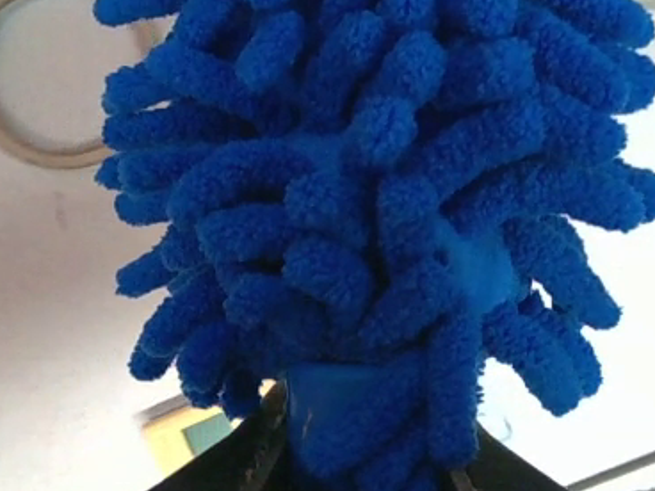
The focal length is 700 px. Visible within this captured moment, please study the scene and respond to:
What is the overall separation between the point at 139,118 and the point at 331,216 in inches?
1.59

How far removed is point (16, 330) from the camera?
0.34 m

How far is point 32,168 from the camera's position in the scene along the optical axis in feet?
1.14

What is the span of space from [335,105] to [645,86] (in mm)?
46

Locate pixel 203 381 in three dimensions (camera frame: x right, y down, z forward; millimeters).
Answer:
(-20, 22, 112)

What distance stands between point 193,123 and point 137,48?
254mm

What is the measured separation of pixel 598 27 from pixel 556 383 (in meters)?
0.05

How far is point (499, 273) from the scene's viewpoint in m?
0.10

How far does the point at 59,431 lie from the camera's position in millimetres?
342

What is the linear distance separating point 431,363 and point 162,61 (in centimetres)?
6.0

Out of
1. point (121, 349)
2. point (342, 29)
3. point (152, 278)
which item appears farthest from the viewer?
point (121, 349)

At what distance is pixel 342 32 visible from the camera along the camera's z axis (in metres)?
0.10

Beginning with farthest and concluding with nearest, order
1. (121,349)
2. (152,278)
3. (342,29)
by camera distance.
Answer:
(121,349) > (152,278) > (342,29)

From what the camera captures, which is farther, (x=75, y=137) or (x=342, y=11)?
(x=75, y=137)

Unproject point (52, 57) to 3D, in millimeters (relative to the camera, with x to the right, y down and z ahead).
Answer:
(-130, -88, 347)

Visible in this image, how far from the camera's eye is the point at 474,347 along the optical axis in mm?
98

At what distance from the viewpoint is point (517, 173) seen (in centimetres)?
9.8

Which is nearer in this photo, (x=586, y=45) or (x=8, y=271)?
(x=586, y=45)

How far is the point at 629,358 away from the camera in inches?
13.41

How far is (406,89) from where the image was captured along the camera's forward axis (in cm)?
9.4

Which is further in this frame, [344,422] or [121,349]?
[121,349]

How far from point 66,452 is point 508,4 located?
0.32 m

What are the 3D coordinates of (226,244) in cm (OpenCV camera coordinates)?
(-1.4, 0.0, 10.1)
